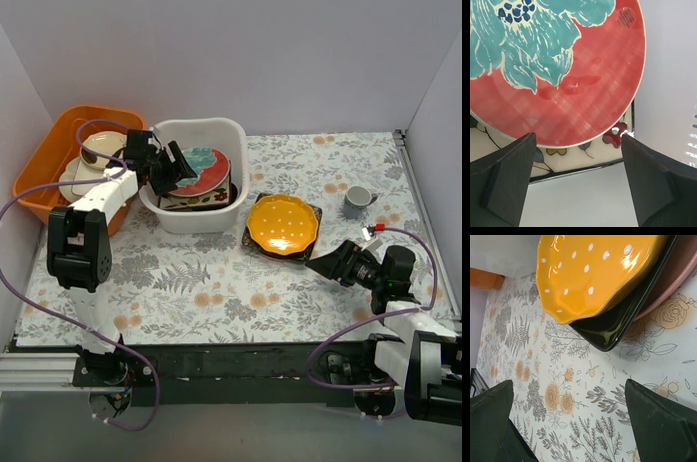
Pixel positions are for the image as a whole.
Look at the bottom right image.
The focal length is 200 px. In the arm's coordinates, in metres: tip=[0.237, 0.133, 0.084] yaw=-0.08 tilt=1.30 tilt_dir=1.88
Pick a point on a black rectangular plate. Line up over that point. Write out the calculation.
Black rectangular plate: pixel (621, 320)
Where the gripper would land: (631, 388)
Gap right in the image ≈ 0.015 m, ignoring height (the point only appears left of the landing spot because of the viewpoint)
Gap up in the image ≈ 0.058 m
Image right, in the arm's axes = (cos(yaw), sin(yaw)) = (cos(-0.08), sin(-0.08)) = (0.997, -0.080)
Image up, in the arm's axes = (-sin(yaw), cos(yaw)) = (0.080, 0.997)
Move = gap right · image right + gap up · image up = 0.015 · (0.997, -0.080) + 0.058 · (0.080, 0.997) = (0.020, 0.057) m
New position = tip + move = (0.237, 0.133) + (0.020, 0.057) = (0.257, 0.190) m
Length of the move = √(0.020² + 0.057²) = 0.060 m
Lined up before the move (within 0.02 m)? 0.060 ≥ 0.02, so no
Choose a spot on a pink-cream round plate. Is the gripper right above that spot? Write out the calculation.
Pink-cream round plate: pixel (678, 273)
Where the gripper would land: (631, 388)
Gap right in the image ≈ 0.061 m
Gap up in the image ≈ 0.084 m
Image right, in the arm's axes = (cos(yaw), sin(yaw)) = (cos(-0.08), sin(-0.08)) = (0.997, -0.080)
Image up, in the arm's axes = (-sin(yaw), cos(yaw)) = (0.080, 0.997)
Move = gap right · image right + gap up · image up = 0.061 · (0.997, -0.080) + 0.084 · (0.080, 0.997) = (0.068, 0.079) m
New position = tip + move = (0.237, 0.133) + (0.068, 0.079) = (0.305, 0.212) m
Length of the move = √(0.068² + 0.079²) = 0.104 m
Lined up (within 0.02 m)? 0.104 ≥ 0.02, so no
